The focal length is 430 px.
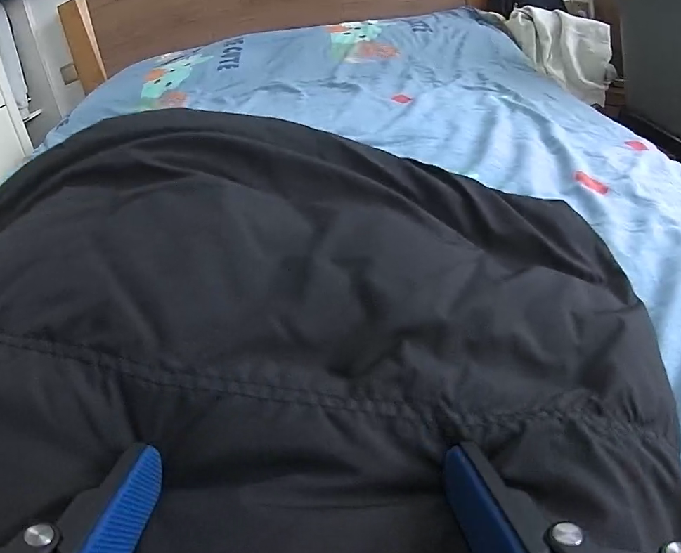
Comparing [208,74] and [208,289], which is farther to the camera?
[208,74]

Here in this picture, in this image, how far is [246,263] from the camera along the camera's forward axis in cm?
14.9

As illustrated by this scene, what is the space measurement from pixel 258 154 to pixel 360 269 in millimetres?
86

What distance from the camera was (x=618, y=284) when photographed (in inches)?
8.37

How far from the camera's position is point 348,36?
1.090m

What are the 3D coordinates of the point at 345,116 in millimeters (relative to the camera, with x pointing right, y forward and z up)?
(12, 684, 266)

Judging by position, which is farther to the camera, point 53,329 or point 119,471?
point 53,329

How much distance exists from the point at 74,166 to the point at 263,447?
0.177 m

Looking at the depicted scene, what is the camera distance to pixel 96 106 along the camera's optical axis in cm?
112.2

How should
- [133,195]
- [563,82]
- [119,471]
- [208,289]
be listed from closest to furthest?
[119,471] → [208,289] → [133,195] → [563,82]

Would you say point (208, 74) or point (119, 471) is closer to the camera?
point (119, 471)

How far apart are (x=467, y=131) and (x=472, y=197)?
1.280 feet

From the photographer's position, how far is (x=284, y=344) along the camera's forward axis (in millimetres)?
130

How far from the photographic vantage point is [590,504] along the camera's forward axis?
0.096 meters

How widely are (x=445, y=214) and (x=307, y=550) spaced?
17.6 cm

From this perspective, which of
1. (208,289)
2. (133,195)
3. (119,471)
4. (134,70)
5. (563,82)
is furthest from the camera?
(134,70)

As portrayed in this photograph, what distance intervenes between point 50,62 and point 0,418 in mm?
1978

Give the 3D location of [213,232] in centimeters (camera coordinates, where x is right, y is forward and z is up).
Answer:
(-4.7, 15.7, 1.7)

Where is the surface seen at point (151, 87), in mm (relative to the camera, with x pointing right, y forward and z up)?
(-537, 1105, 575)

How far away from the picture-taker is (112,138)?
20.1cm

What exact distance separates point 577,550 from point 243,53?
1.344m

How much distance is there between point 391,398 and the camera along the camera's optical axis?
119 mm

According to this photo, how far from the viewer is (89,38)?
1.287m
